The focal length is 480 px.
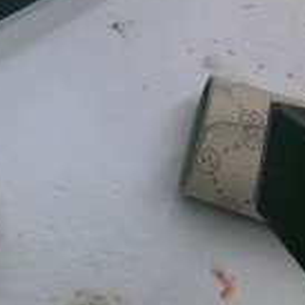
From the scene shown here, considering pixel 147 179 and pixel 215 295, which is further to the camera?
pixel 147 179

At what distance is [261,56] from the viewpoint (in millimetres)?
263

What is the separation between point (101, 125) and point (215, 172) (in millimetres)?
57

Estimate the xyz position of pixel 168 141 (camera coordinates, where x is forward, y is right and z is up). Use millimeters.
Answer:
(214, 6, 5)

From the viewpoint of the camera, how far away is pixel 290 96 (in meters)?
0.249

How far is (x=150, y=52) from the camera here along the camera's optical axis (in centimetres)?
24.8

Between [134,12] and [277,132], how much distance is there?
0.179 metres

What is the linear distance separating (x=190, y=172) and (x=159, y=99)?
55 millimetres

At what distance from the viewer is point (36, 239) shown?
0.171 m

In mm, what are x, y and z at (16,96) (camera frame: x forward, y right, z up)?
(209, -60, 25)

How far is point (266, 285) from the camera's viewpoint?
0.602 feet

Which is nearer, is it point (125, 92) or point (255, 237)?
point (255, 237)

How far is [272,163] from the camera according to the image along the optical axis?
0.107 metres

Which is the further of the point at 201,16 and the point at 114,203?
the point at 201,16

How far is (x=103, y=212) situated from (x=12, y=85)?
75 mm

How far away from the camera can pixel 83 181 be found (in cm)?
19.1

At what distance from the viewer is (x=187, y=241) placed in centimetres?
18.6
